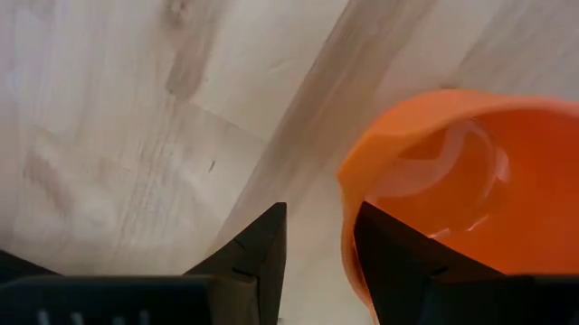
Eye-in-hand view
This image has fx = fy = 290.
(1) Work out how the tool tip must move in its own frame to touch the orange cup seen at (x=453, y=171). Answer in metres. Round it.
Solution: Right by 0.06 metres, up by 0.01 metres, forward by 0.02 metres
